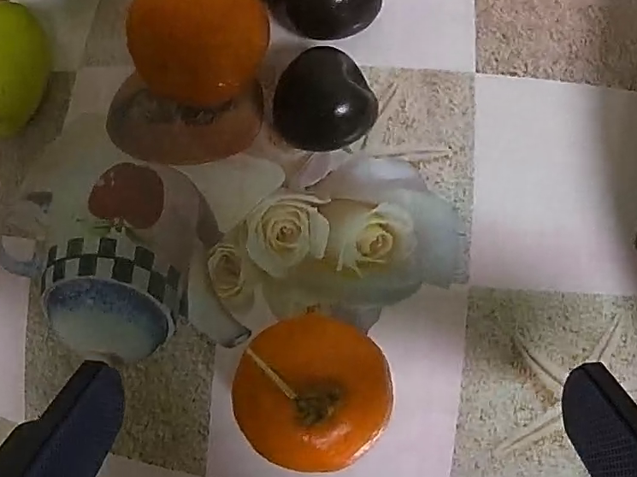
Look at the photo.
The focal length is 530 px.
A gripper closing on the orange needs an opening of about 35 millimeters.
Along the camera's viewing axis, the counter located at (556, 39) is 146 millimeters out.
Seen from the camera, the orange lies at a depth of 103 millimeters.
